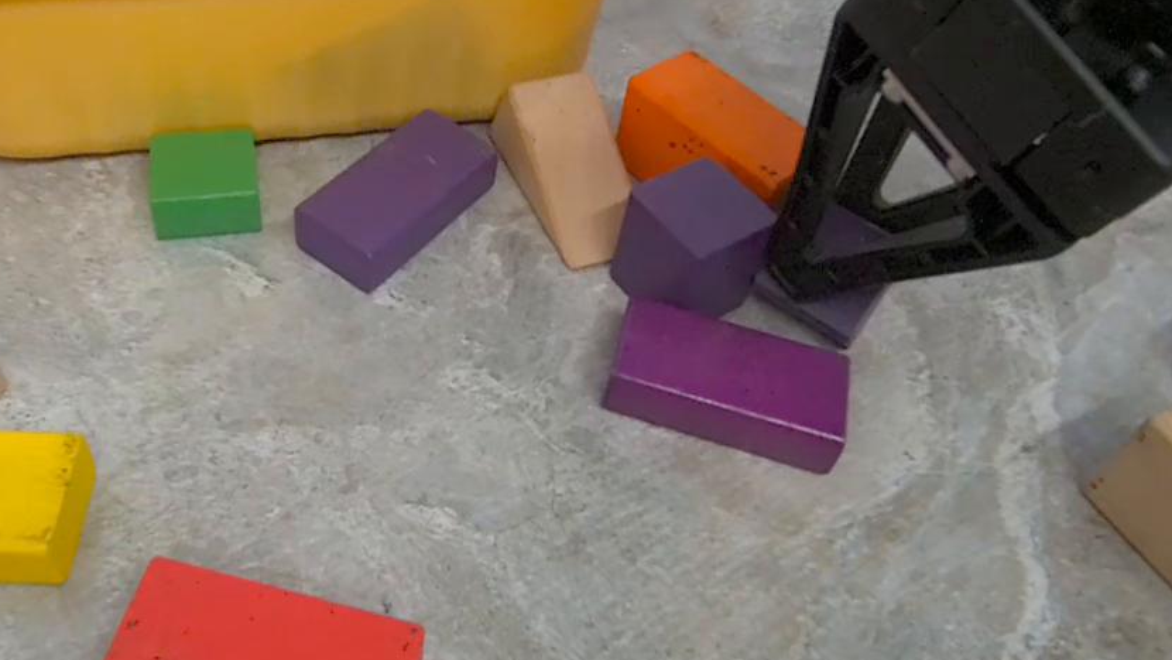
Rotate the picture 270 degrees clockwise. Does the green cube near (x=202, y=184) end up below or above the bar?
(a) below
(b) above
(a) below
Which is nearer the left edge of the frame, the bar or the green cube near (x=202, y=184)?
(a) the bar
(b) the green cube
(b) the green cube
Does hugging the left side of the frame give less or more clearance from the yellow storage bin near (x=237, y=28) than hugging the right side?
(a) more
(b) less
(b) less
